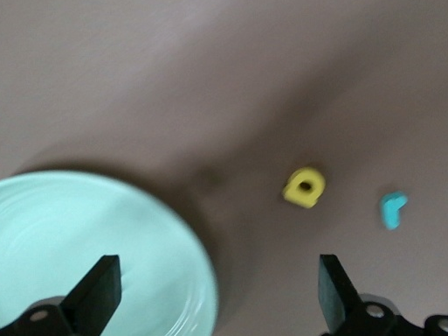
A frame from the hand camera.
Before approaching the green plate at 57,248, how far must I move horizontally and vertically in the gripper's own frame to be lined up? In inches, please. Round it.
left: 5 in; down: 1 in

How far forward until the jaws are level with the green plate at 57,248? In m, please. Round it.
around 0.07 m

